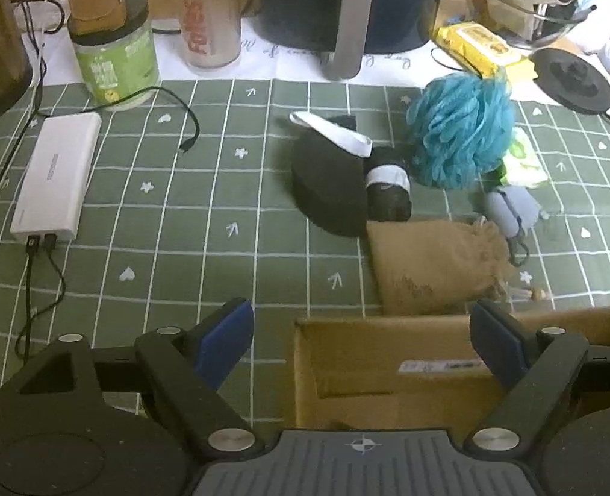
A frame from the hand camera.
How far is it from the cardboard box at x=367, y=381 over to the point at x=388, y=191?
roughly 7.6 inches
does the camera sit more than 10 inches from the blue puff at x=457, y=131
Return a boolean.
true
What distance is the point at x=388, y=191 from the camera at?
I'd estimate 16.3 inches.
